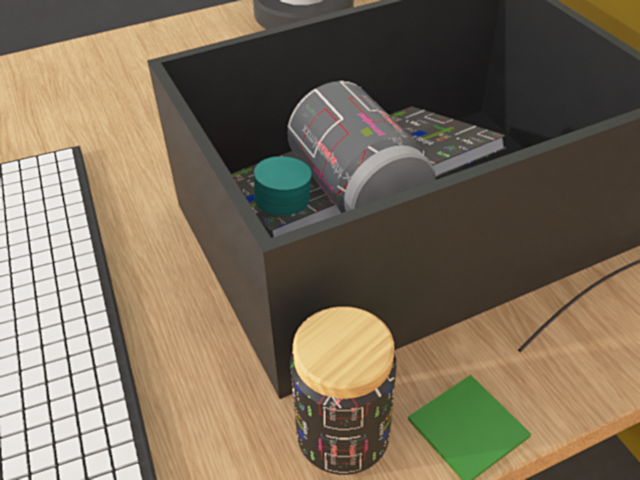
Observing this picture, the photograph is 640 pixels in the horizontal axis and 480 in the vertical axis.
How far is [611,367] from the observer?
0.583 m

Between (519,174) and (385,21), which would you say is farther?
(385,21)

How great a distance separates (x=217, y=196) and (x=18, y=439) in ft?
0.769

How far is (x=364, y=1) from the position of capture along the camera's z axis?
104.3cm

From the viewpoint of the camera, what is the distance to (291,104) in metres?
0.704

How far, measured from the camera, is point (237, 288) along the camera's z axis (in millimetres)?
577

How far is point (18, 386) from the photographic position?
562 mm

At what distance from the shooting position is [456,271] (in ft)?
1.850

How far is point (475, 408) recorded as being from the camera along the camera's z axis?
55.3 centimetres

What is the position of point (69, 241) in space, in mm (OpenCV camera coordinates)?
(-239, 1, 677)

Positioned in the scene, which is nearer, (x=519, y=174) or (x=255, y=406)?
(x=519, y=174)

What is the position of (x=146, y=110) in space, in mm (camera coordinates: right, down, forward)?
(-210, -156, 858)

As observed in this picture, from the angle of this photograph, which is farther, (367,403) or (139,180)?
(139,180)

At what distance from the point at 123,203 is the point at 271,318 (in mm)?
312

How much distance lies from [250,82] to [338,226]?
0.257 meters

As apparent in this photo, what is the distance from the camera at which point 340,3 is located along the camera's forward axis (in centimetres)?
96.6

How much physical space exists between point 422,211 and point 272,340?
0.466 feet
